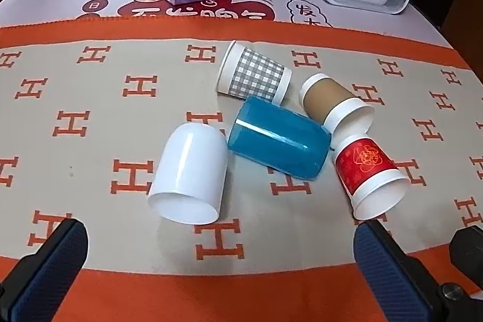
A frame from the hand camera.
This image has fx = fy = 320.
Prompt: How broad is the blue plastic cup at (x=282, y=139)?
Response: 6.3 centimeters.

Prompt: how far away is the blue plastic cup at (x=282, y=139) from the camera in this shot
Response: 32.1 centimeters.

Prompt: how long the blue plastic cup at (x=282, y=139) in real life
Response: 10.1 centimeters.

